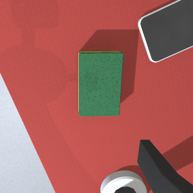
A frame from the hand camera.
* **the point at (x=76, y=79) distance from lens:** 33.0 cm
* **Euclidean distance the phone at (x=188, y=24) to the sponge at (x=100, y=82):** 16.2 cm
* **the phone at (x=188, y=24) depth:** 31.9 cm
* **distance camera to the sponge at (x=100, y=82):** 30.4 cm
